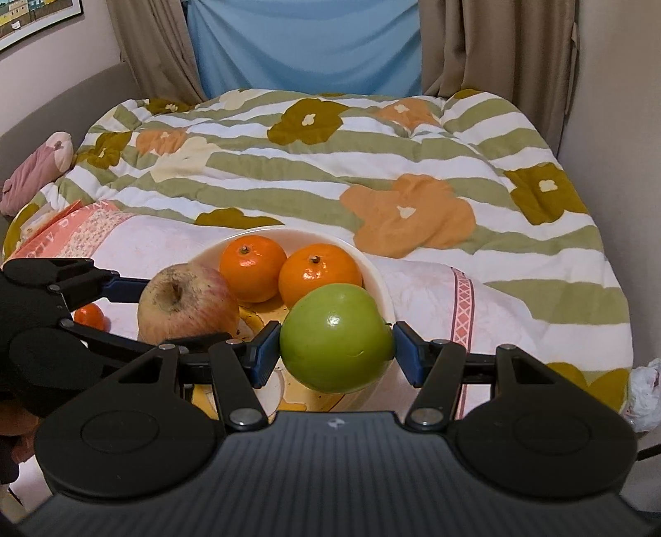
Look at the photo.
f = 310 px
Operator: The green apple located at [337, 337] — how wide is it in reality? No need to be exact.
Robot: A gripper closing on the green apple located at [337, 337] needs an opening of about 45mm.
